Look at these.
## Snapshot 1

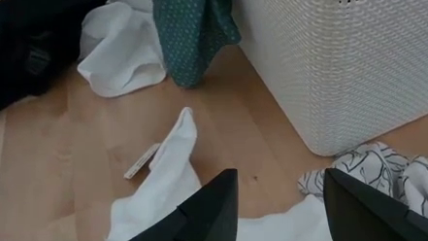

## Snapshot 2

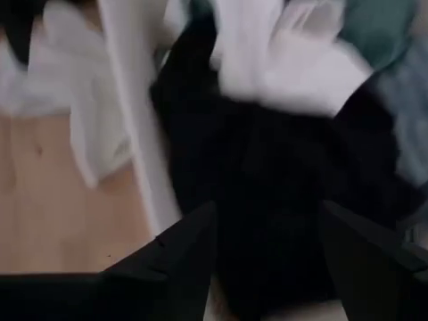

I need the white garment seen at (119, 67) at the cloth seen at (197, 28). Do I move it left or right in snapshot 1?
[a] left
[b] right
b
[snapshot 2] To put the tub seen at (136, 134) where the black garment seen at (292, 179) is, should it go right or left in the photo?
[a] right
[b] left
a
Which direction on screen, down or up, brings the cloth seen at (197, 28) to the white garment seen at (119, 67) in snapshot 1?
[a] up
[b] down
b
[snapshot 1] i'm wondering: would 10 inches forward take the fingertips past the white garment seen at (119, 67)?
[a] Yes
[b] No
b
